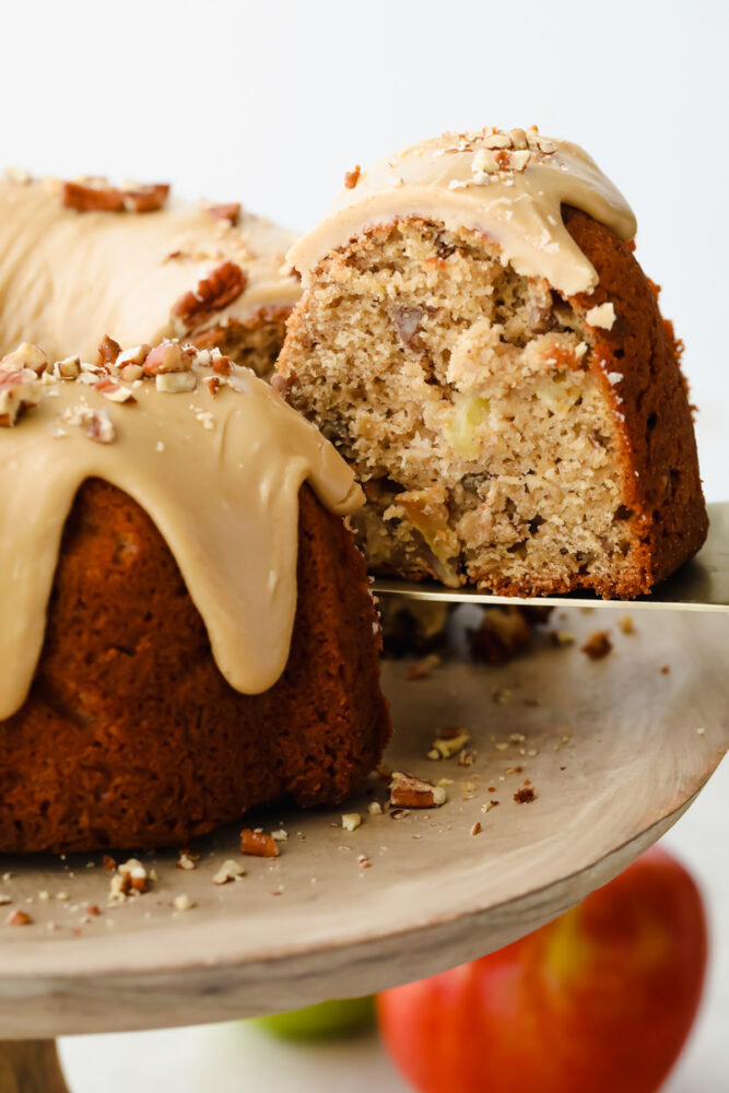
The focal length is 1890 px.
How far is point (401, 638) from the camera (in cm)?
51.4
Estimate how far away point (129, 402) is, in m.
0.390
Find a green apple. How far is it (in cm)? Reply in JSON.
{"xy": [321, 1020], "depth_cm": 52.5}
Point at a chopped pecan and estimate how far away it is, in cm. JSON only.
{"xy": [211, 293], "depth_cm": 50.3}
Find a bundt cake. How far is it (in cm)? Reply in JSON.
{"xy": [496, 371], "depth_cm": 42.7}
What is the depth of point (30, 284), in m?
0.550
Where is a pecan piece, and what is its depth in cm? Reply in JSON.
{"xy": [113, 198], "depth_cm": 56.6}
